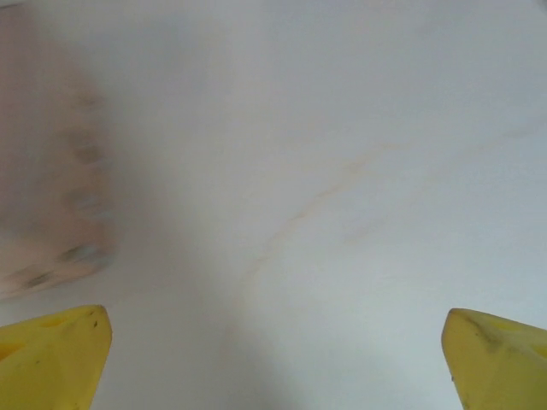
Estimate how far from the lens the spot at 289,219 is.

Around 23.0 cm.

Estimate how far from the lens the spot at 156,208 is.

Around 24.5 cm.

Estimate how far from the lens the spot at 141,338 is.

Around 20.8 cm.

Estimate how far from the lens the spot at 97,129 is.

Around 28.0 cm.

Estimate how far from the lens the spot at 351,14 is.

Around 30.9 cm.

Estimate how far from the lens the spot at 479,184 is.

Around 22.5 cm.

